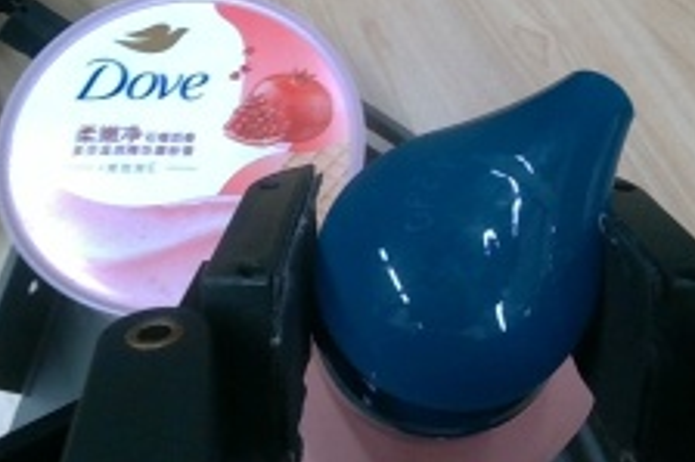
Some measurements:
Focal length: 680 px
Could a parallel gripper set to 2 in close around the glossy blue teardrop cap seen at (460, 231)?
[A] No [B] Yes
B
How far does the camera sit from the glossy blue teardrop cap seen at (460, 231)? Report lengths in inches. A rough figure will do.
3 in.
